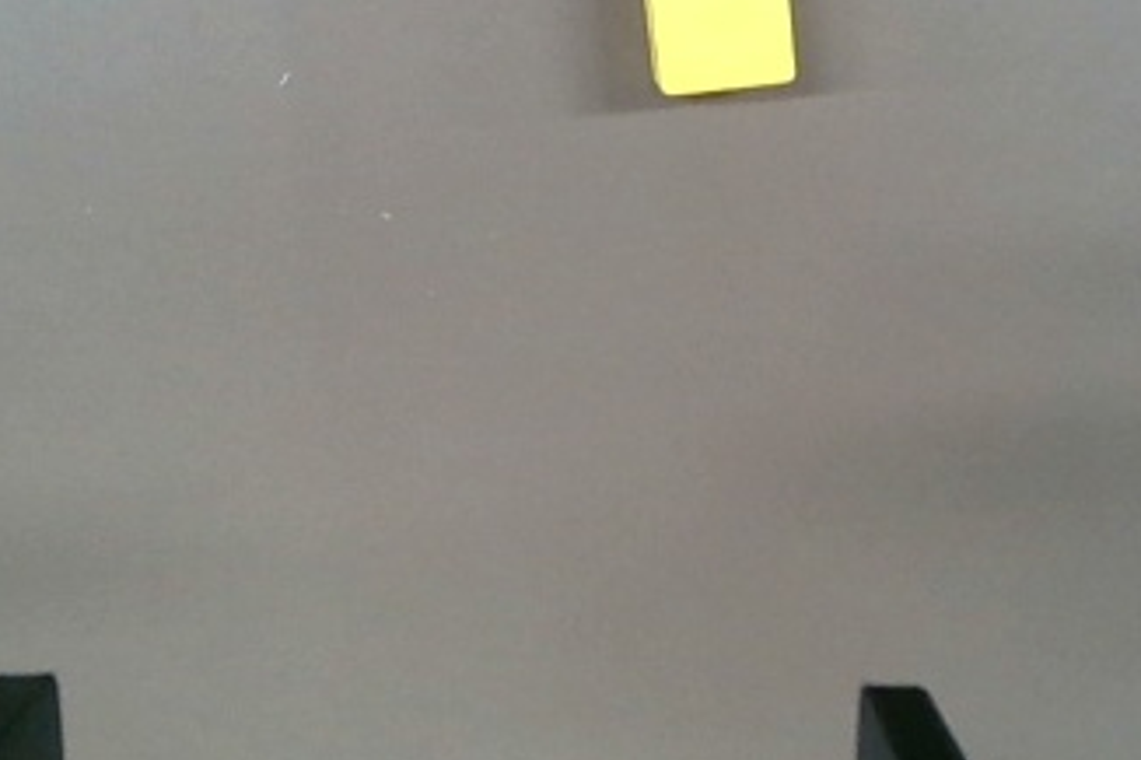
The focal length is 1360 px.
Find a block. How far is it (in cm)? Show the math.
Position in the image: (719, 22)
Endpoints: (646, 33), (795, 14)
Size in pixels = √((795 - 646)² + (33 - 14)²) = 150 px
Physical size ≈ 5.4 cm
Depth = focal length × physical size / size in pixels = 1360 × 5.4 / 150 = 49.0 cm
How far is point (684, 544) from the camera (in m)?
0.582
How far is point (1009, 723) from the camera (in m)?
0.593
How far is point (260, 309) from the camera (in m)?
0.567
